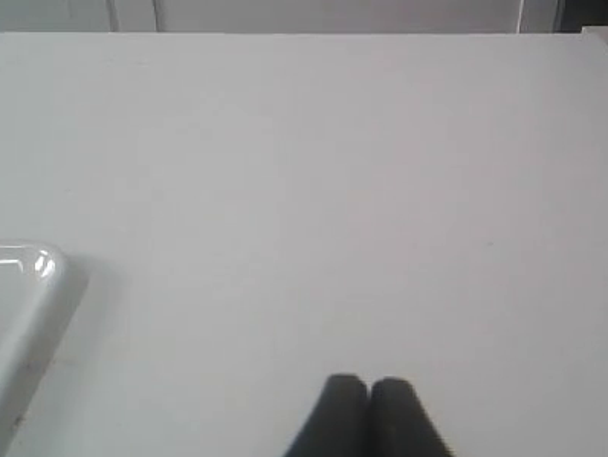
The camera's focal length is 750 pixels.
The depth of the spot at x=229, y=71 minus the depth of the spot at x=448, y=285 comes out to 262 millimeters.
The depth of the spot at x=436, y=48 minus the depth of the spot at x=115, y=265 comes out to 255 millimeters.
The spot at x=419, y=243 has a depth from the camera of 436 millimeters.
By my estimate, the spot at x=164, y=263 is 436 millimeters from the camera.
